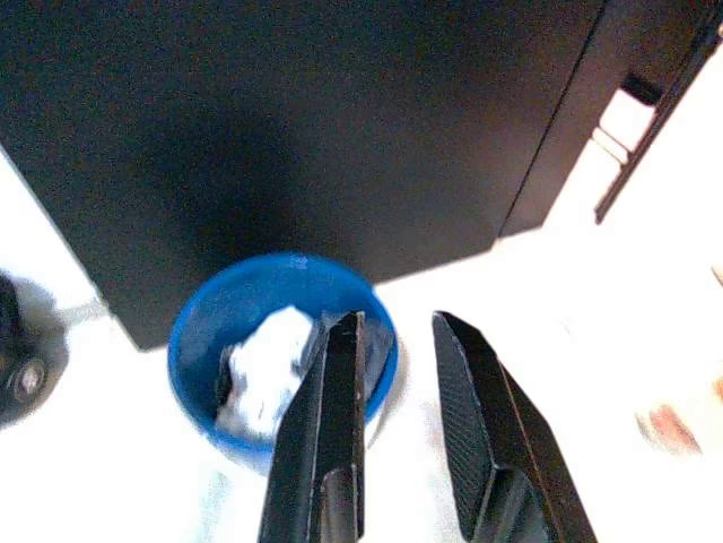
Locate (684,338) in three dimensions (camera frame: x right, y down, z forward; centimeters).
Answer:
(69.2, 15.5, 96.9)

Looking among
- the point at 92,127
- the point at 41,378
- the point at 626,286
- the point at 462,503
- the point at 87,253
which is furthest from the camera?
the point at 626,286

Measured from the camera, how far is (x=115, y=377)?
0.820 m

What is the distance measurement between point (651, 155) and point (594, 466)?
0.754m

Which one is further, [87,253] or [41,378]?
[41,378]

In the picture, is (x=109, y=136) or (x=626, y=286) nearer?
(x=109, y=136)

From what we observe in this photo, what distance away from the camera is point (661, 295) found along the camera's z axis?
1031 millimetres

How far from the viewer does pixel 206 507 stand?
0.708 m

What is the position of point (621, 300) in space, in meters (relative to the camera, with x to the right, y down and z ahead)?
(0.585, 0.076, 1.015)

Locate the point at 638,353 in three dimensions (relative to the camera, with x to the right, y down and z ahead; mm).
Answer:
(575, 180, 936)

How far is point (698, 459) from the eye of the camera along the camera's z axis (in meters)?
0.815

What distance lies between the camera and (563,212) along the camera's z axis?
1.175m

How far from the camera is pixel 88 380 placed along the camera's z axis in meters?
0.812

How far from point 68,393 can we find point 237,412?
0.375m

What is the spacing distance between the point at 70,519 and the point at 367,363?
529 millimetres

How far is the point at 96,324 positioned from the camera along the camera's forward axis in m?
0.878

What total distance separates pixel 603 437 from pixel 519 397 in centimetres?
89.6

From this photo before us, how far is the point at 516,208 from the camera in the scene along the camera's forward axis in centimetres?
101.4

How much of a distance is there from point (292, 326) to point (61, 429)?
427 mm

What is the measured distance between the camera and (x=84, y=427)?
0.765 meters

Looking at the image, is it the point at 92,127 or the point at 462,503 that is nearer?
the point at 462,503

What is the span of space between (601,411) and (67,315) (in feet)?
3.357

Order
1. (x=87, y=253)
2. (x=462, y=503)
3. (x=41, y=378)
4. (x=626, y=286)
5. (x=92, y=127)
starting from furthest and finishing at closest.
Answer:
(x=626, y=286) → (x=41, y=378) → (x=87, y=253) → (x=92, y=127) → (x=462, y=503)
